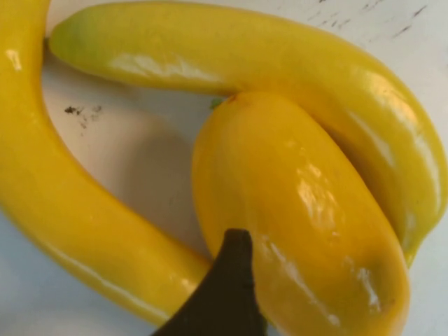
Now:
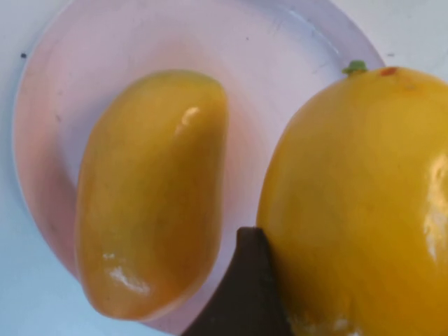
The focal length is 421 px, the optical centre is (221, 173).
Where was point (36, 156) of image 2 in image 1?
out of view
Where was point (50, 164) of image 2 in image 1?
out of view
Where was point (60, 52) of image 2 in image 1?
out of view
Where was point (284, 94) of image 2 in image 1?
out of view
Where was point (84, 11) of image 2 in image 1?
out of view
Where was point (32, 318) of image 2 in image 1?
out of view
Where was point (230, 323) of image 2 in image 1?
on the gripper
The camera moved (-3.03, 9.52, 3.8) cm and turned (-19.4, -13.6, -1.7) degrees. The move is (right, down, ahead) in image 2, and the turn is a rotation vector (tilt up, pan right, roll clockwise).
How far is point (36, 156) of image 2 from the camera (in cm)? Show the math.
In image 1: out of view, so can't triangulate
Depth by eye ≈ 22.4 cm
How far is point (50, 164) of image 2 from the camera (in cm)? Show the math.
In image 1: out of view, so can't triangulate
Depth by eye ≈ 22.9 cm
